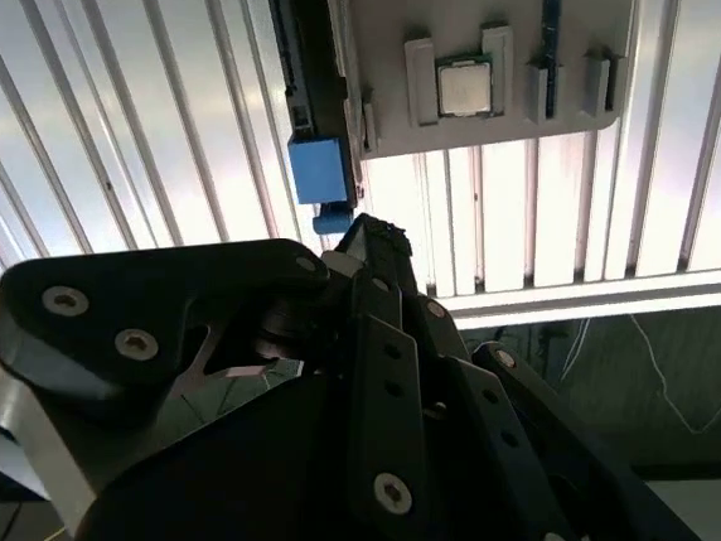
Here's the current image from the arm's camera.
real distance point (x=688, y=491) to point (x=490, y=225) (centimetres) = 186.2
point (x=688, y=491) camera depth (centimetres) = 172.7
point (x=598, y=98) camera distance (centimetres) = 31.3
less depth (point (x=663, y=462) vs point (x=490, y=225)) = point (x=490, y=225)
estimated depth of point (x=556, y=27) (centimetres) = 29.1
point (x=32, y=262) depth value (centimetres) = 7.4
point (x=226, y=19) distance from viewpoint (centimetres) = 32.0
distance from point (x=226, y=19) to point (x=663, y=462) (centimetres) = 199.2
